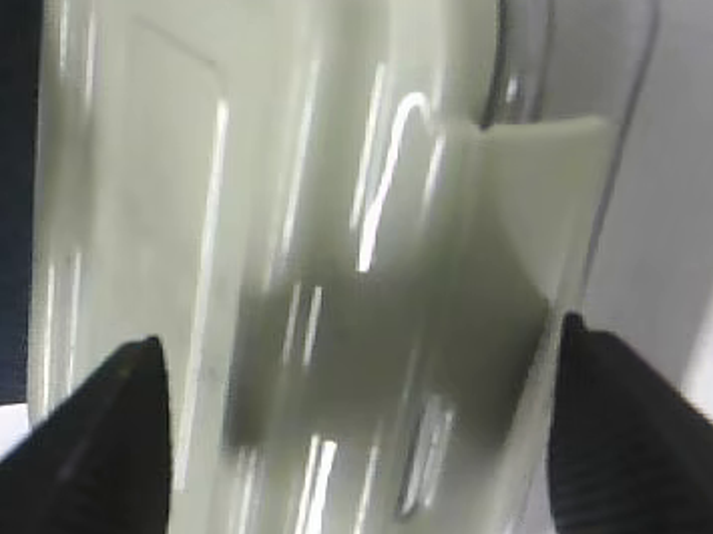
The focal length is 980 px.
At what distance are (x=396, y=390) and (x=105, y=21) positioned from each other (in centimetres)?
7.7

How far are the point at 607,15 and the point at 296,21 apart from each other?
57 mm

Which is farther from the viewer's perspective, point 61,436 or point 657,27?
point 657,27

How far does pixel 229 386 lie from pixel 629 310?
6.6 centimetres

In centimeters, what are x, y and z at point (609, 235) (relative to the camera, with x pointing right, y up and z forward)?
(4.1, 0.5, 16.1)

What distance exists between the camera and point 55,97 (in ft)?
0.561

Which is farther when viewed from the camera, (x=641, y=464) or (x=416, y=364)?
(x=416, y=364)

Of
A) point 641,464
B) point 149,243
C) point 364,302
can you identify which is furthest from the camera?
point 149,243

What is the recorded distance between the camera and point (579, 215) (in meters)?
0.124

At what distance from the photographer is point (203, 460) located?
150 millimetres

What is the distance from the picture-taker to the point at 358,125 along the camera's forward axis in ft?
0.371

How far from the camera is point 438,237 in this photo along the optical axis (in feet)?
0.376

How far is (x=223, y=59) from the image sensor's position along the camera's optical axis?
0.128 m

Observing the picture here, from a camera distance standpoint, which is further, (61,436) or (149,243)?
(149,243)

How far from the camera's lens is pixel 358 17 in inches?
4.33

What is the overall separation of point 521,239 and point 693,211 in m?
0.041

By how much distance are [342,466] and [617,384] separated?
1.62 inches

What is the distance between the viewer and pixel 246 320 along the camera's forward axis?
0.433 feet

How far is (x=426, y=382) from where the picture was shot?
0.124 meters

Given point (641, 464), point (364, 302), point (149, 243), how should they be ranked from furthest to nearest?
point (149, 243) > point (364, 302) > point (641, 464)

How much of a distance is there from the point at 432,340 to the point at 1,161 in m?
0.131

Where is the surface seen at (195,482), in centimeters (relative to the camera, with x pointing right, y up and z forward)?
(-2.4, -3.2, 15.3)

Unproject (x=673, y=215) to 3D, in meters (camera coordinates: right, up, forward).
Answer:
(0.048, 0.008, 0.150)
